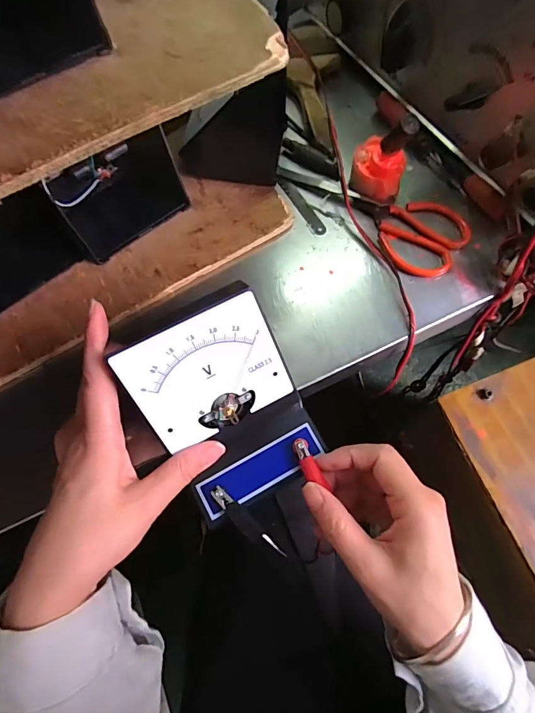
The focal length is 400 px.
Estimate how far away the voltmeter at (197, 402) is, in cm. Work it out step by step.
Edges: (177, 318), (279, 485)
Real size across the line of sight ≈ 12.4 cm
Size in pixels = √((279 − 177)² + (485 − 318)²) = 196 px
Distance from the camera = focal length × real size / size in pixels = 400 × 12.4 / 196 = 25.3 cm
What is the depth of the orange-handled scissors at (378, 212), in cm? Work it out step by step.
Edges: (279, 180), (467, 223)
Real size across the line of sight ≈ 18.0 cm
Size in pixels = √((467 − 279)² + (223 − 180)²) = 193 px
Distance from the camera = focal length × real size / size in pixels = 400 × 18.0 / 193 = 37.3 cm
